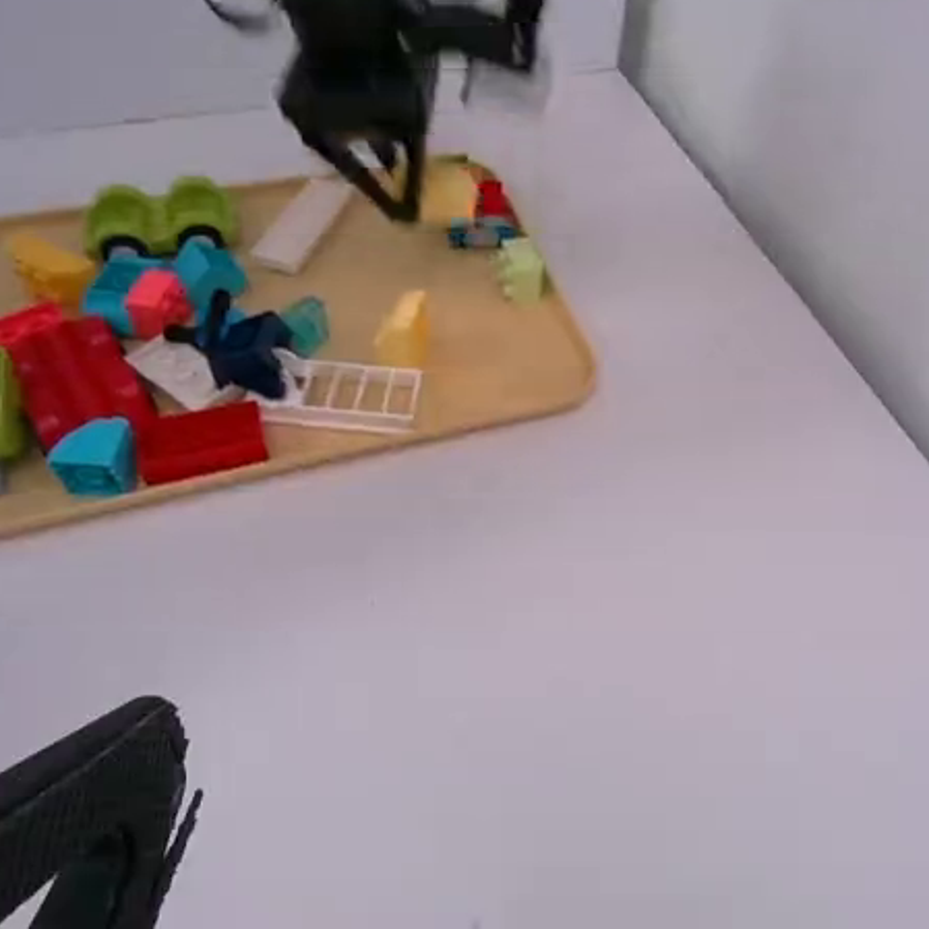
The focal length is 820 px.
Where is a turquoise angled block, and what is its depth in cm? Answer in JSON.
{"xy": [92, 462], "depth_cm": 40.7}
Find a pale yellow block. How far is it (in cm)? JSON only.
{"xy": [404, 334], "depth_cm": 48.6}
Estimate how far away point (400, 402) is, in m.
0.489
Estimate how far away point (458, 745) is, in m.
0.371
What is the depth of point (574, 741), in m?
0.378
